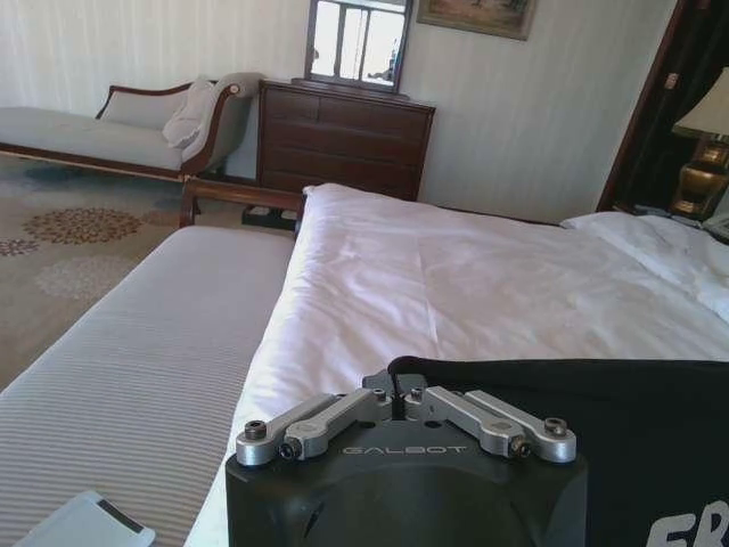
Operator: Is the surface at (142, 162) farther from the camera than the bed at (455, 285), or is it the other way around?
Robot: The surface at (142, 162)
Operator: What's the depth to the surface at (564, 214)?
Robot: Roughly 375.9 cm
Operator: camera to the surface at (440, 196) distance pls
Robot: Roughly 370.2 cm
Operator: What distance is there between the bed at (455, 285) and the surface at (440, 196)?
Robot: Roughly 271.9 cm
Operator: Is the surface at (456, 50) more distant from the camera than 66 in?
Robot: Yep
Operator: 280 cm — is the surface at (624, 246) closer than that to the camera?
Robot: Yep
